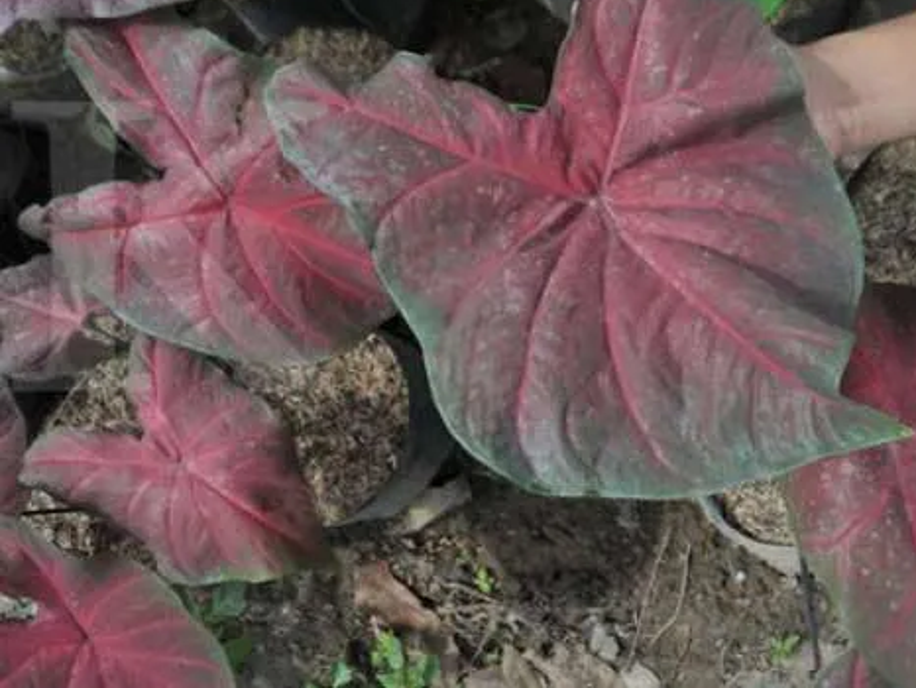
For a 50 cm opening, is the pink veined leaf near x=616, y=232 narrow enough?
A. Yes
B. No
A
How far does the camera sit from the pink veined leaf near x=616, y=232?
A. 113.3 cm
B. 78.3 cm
A
